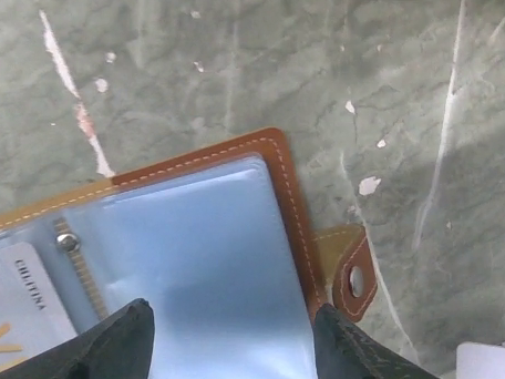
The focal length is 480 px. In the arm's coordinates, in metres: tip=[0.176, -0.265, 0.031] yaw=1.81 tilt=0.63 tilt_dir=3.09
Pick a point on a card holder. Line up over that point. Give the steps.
Card holder: at (183, 234)
Going straight down, the gripper lands at: (225, 292)
Error right in the image ≈ -0.013 m
Error up in the image ≈ 0.021 m
Image right, in the arm's axes = (cos(yaw), sin(yaw)) = (cos(1.81), sin(1.81)) = (-0.237, 0.972)
Image up, in the arm's axes = (-sin(yaw), cos(yaw)) = (-0.972, -0.237)
Move = error right · image right + error up · image up = -0.013 · (-0.237, 0.972) + 0.021 · (-0.972, -0.237) = (-0.017, -0.018) m
New position = tip + move = (0.176, -0.265) + (-0.017, -0.018) = (0.159, -0.283) m
Distance to move = √((-0.017)² + (-0.018)²) = 0.025 m
Lined up to begin with (within 0.02 m)? 0.025 ≥ 0.02, so no
